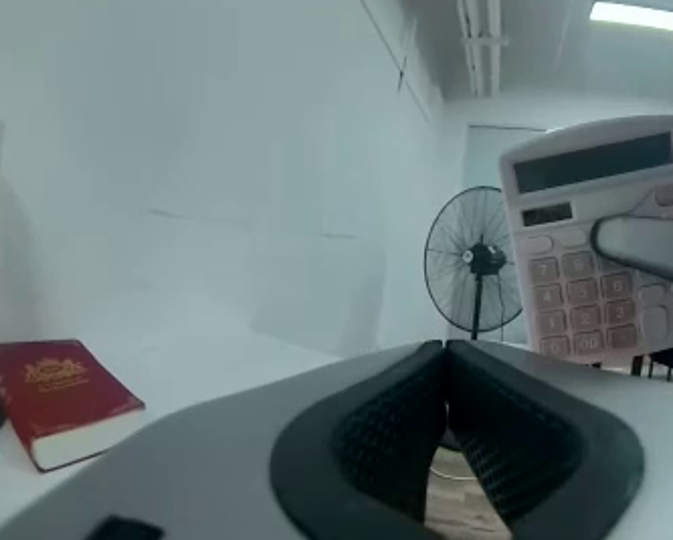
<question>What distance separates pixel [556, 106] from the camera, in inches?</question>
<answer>90 inches</answer>
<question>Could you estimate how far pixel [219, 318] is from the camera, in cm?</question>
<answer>88 centimeters</answer>
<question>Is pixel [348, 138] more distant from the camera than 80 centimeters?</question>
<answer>Yes</answer>
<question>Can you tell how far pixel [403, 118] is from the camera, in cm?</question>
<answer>179 centimeters</answer>
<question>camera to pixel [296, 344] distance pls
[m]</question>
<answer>1.22 meters</answer>
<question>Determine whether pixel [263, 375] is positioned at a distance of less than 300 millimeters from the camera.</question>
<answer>No</answer>
